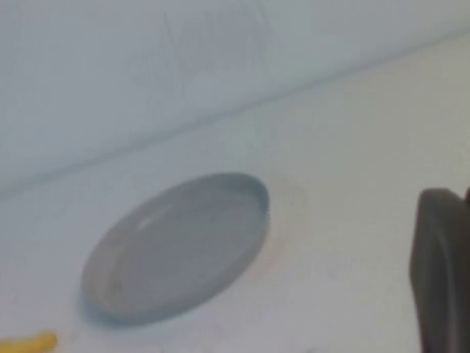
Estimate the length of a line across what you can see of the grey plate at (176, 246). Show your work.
Real span ≈ 16.1 cm
Edges: (84, 302), (268, 199)
Apparent span = √((268 − 84)² + (302 − 199)²) = 211 px
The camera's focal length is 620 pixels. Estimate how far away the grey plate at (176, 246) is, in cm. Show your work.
Distance from the camera = focal length × real span ÷ apparent span = 620 × 16.1 ÷ 211 = 47.3 cm
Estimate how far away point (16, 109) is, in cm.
69.9
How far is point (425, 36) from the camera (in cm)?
67.8
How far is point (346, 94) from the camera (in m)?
0.630
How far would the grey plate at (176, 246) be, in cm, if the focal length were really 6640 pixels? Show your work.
Distance from the camera = focal length × real span ÷ apparent span = 6640 × 16.1 ÷ 211 = 506.7 cm
